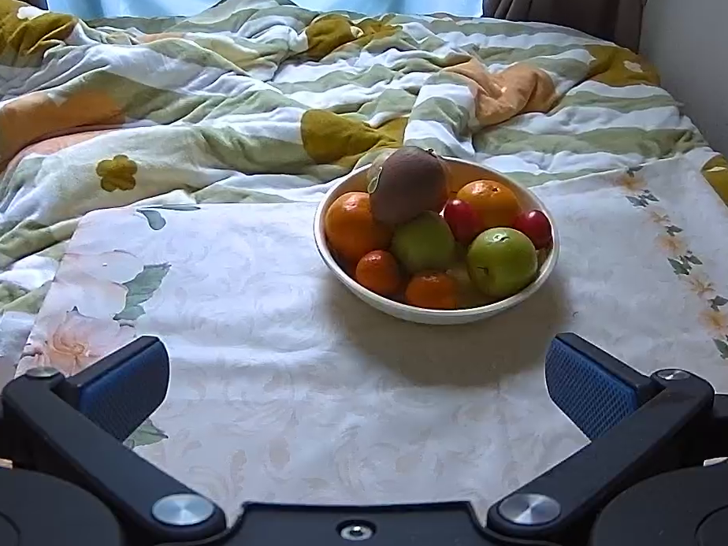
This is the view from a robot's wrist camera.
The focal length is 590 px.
how wide the brown kiwi @ (410,184) is?
A: 10 cm
B: 6 cm
C: 2 cm
D: 3 cm
Answer: B
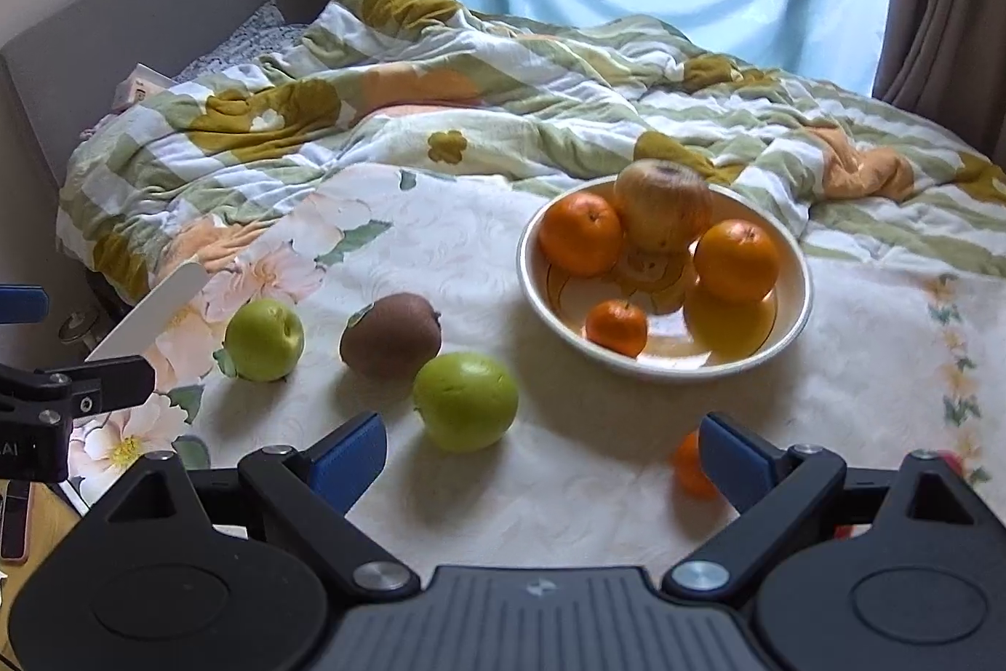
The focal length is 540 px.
how wide the green fruit @ (464,393) is?
A: 3 cm
B: 5 cm
Answer: B
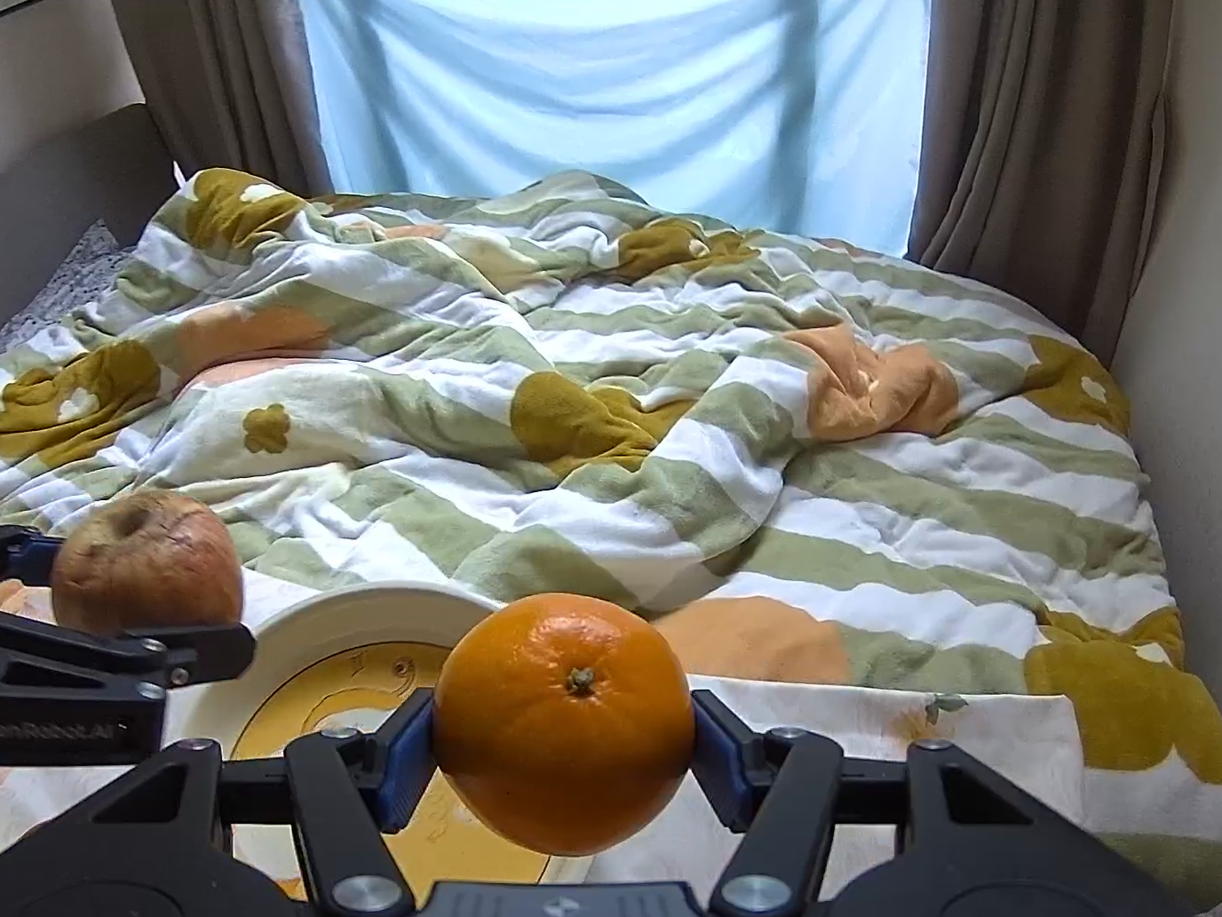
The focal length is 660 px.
how wide the orange @ (561,718) is?
A: 5 cm
B: 10 cm
Answer: A
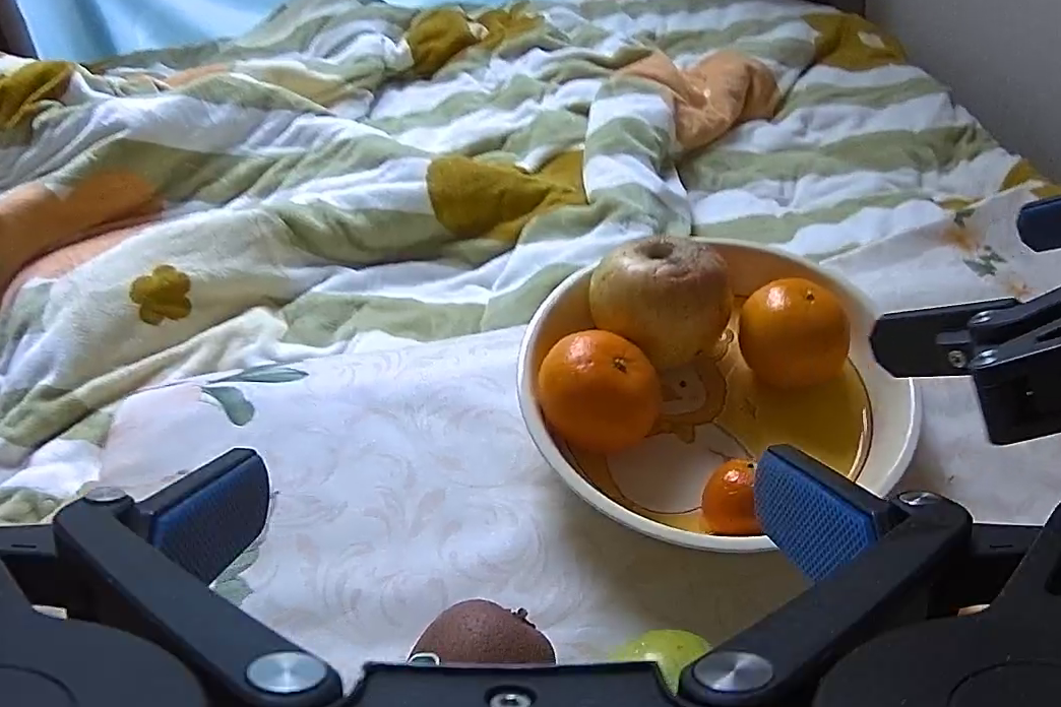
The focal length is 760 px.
how wide the small orange fruit @ (598,381) is?
A: 6 cm
B: 27 cm
C: 12 cm
D: 58 cm
Answer: A
